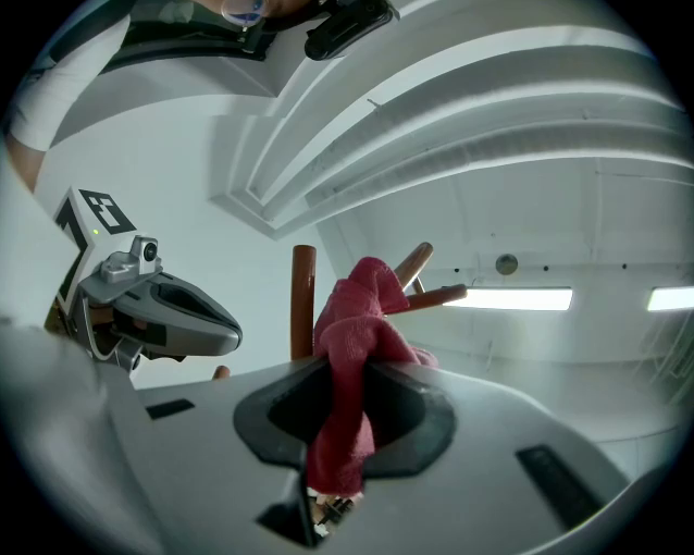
> Which of the point at (398, 218) or the point at (391, 255) is the shorter distance from the camera?
The point at (398, 218), by the look of it.
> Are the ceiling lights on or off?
Switched on
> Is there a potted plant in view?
No, there is no potted plant in view.
> From the camera's point of view, which is nearer: the red cloth at (352, 359) or the pole at (304, 301)?
The nearer one is the red cloth.
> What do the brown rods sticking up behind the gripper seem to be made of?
They seem to be made of wood.
